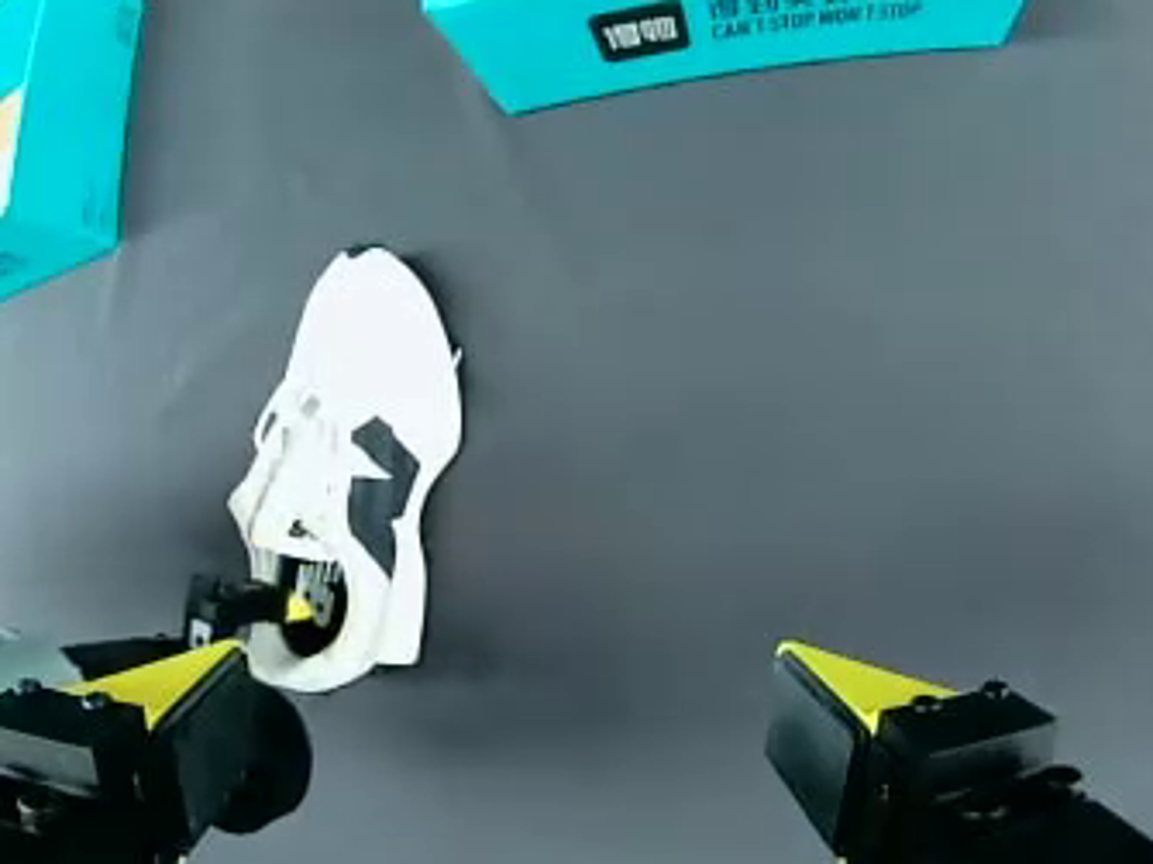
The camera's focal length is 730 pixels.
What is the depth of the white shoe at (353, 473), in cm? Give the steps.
Physical size ~ 11.6 cm
Edges: (255, 454), (431, 488)
Size in pixels = sqrt((431 - 255)**2 + (488 - 454)**2) = 179 px
Depth = focal length * physical size / size in pixels = 730 * 11.6 / 179 = 47.3 cm
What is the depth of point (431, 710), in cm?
47.4
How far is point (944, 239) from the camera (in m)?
0.391
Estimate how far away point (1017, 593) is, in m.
0.359
